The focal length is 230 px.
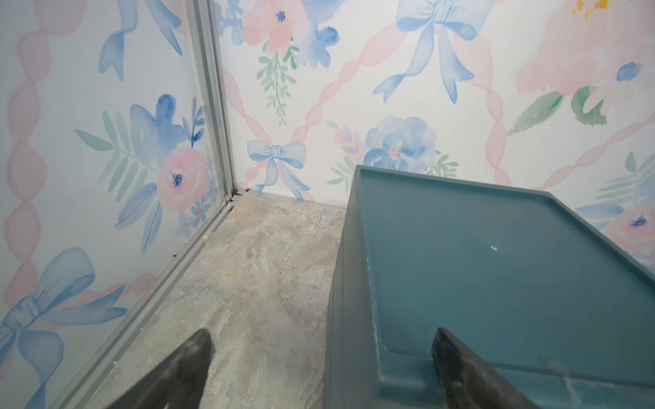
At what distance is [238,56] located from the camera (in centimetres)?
45.0

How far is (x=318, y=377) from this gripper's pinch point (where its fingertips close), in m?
0.229

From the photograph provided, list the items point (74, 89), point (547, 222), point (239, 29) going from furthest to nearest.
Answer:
point (239, 29) → point (74, 89) → point (547, 222)

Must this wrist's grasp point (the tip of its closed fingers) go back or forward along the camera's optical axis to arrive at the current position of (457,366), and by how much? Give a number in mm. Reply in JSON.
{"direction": "back", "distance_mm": 18}

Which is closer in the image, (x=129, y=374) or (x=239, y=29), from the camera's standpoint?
(x=129, y=374)

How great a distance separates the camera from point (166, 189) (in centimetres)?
40.2

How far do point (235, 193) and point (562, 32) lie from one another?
67.7 centimetres

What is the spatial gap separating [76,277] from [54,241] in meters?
0.053

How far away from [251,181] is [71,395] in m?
0.429

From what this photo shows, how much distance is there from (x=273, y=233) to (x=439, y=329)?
391mm

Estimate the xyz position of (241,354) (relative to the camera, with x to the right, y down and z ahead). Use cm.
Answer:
(-10.2, 17.1, 28.6)

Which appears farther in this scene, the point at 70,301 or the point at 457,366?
the point at 70,301

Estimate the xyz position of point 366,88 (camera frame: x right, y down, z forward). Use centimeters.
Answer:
(8.3, -21.7, 44.1)

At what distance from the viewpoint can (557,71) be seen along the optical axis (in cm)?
38.4

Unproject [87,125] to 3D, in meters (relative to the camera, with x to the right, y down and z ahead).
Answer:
(-0.276, -0.091, 0.268)

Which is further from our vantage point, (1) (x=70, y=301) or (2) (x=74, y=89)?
(1) (x=70, y=301)

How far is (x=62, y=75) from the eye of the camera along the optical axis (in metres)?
0.238

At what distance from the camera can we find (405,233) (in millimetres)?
170

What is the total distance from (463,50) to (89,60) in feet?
1.740

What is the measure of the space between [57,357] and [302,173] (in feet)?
1.490

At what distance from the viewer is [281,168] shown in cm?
55.0

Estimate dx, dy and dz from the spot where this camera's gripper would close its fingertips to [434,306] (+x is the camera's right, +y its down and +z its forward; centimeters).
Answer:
(6.2, 0.1, 3.3)

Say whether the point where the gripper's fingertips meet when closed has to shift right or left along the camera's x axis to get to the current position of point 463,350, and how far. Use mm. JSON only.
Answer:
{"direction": "right", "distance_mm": 48}

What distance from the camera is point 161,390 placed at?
66mm

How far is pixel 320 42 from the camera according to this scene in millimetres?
418

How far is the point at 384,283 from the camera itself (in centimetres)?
13.5

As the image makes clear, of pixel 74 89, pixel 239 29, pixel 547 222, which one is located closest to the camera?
pixel 547 222
